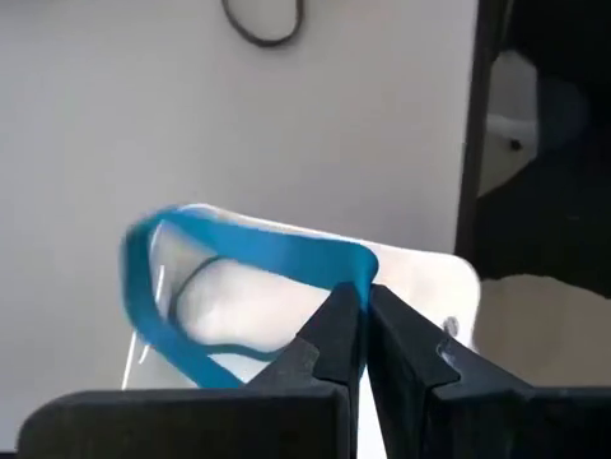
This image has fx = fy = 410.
foreground pick, the spot at pixel (399, 372) vs the white basket at (429, 287): spot at pixel (399, 372)
Distance (the white basket at (429, 287), the spot at pixel (399, 372)) (cm): 23.1
est. distance the spot at pixel (381, 143) to the spot at pixel (140, 109) (cm): 17.8
camera range to the spot at pixel (265, 117) (cm): 30.7
the spot at pixel (191, 181) camera range (cm): 30.1
